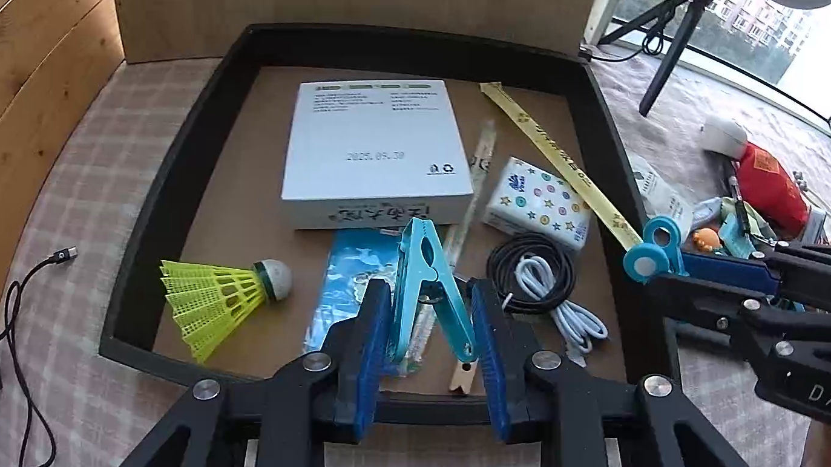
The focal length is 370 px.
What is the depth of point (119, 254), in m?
0.211
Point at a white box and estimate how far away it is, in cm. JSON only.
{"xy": [376, 155], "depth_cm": 24.3}
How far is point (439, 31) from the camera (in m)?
0.346
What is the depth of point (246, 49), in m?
0.306
